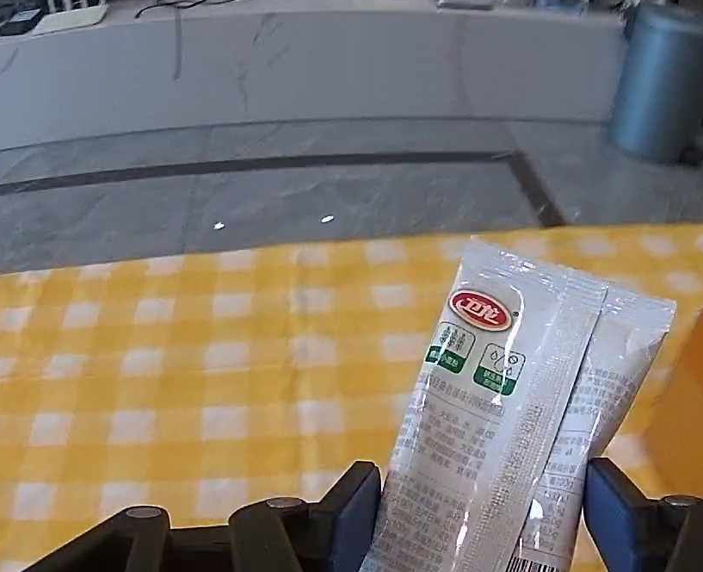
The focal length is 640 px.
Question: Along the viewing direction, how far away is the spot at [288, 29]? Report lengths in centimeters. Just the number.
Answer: 148

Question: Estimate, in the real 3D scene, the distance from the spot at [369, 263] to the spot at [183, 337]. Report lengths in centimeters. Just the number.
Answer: 16

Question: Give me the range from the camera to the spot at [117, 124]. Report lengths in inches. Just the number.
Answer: 62

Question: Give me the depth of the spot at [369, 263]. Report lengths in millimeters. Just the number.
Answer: 517

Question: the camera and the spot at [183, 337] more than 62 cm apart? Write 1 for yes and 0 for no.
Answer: 0

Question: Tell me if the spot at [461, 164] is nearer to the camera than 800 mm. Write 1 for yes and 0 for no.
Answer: 0

